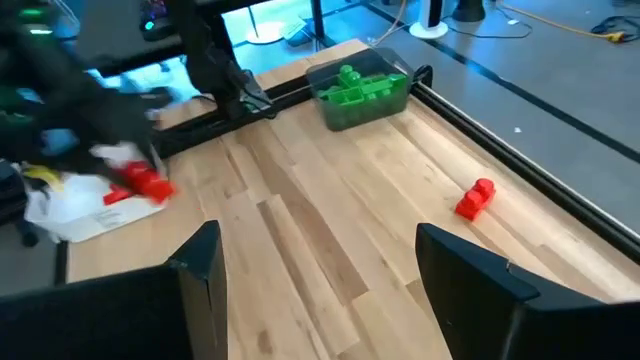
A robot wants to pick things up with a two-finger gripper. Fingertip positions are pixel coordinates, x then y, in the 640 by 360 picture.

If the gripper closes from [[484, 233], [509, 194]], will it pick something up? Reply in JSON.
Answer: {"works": false, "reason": "misses"}

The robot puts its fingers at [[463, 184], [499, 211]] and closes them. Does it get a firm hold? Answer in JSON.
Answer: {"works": true}

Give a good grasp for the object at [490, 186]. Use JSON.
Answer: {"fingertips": [[460, 194], [491, 211]]}

